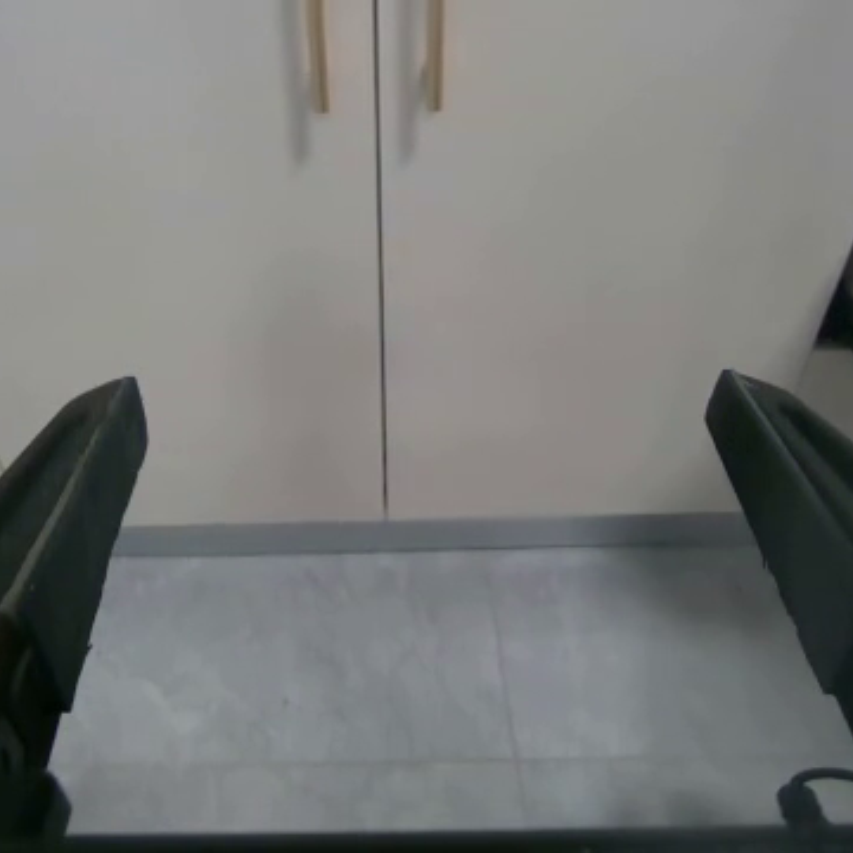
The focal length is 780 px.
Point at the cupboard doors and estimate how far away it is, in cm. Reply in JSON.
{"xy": [567, 240], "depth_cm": 66.4}
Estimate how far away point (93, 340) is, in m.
0.728
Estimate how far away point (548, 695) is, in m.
0.861
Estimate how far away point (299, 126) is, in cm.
59.8
